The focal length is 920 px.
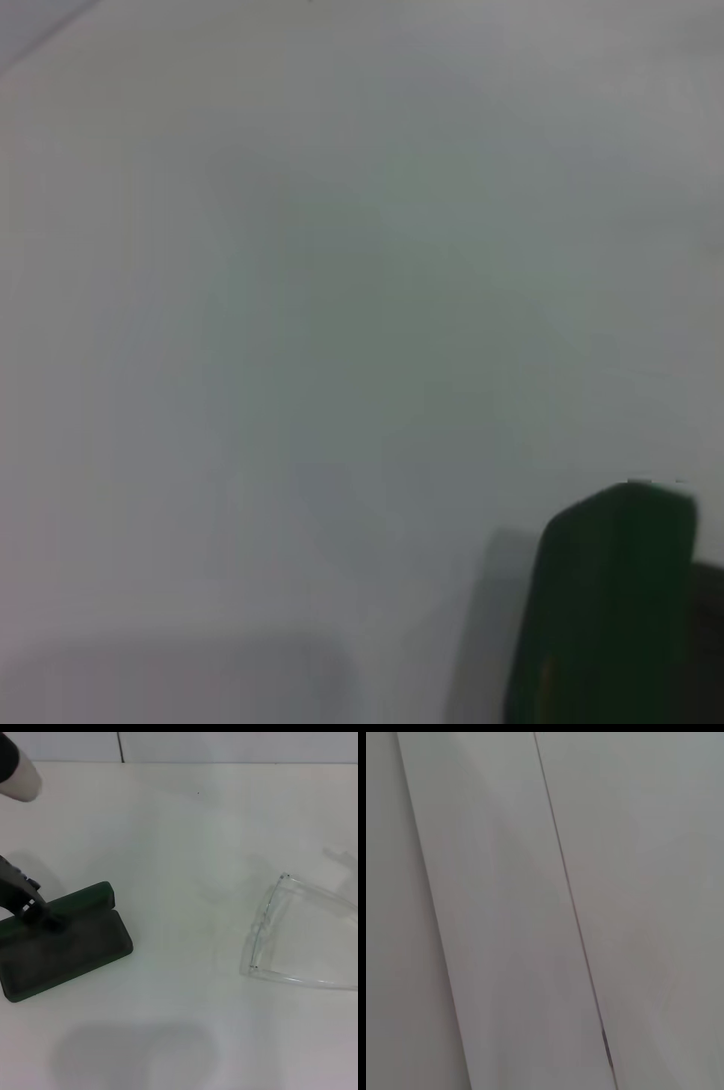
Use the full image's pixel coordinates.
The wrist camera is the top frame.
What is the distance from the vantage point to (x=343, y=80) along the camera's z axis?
0.367 meters

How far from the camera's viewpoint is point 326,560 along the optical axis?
0.944 feet

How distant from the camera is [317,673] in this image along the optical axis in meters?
0.275

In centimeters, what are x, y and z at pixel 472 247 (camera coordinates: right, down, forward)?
(4.0, -4.1, 32.9)

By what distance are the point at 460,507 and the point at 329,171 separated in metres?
0.139

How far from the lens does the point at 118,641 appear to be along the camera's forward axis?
28.5cm

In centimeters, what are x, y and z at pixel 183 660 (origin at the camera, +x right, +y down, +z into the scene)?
(-5.4, 9.0, 28.1)

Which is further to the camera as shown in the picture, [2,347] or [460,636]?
[2,347]

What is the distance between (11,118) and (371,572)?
9.18 inches

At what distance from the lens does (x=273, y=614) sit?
28.3 cm

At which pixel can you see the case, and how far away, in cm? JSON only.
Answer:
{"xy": [614, 597], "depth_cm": 21.7}

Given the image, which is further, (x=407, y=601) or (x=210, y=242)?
(x=210, y=242)

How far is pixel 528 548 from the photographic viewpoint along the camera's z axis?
283 mm

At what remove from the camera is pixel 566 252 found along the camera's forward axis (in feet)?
1.064

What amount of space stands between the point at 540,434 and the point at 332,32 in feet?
0.626

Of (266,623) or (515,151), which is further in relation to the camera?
(515,151)

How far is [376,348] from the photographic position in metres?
0.316

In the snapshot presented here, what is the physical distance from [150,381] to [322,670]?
0.372 ft
